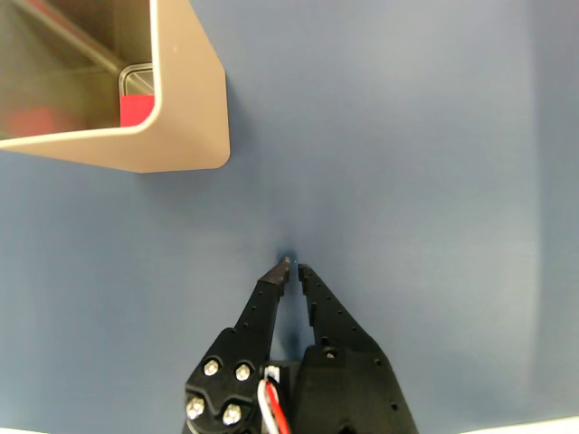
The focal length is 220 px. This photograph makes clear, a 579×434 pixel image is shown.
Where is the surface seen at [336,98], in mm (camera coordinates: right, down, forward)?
(37, -84, 157)

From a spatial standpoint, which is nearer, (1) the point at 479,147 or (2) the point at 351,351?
(2) the point at 351,351

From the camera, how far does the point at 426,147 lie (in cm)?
15.3

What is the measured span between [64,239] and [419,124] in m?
0.28

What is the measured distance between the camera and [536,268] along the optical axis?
0.489 feet

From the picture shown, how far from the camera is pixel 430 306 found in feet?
0.51

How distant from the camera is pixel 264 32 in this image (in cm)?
16.0

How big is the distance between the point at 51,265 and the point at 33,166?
0.260 feet

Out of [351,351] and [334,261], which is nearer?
[351,351]

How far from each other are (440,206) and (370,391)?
0.13 meters

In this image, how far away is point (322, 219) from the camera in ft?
0.52

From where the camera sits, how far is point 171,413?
168 mm

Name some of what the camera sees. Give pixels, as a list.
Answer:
- red cube (136, 112)
- container (185, 108)

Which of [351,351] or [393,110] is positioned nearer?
[351,351]

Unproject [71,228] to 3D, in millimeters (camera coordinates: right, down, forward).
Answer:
(-163, 9, 171)

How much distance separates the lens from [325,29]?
6.19 inches

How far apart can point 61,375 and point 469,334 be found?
311 millimetres

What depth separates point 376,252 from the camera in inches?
6.14
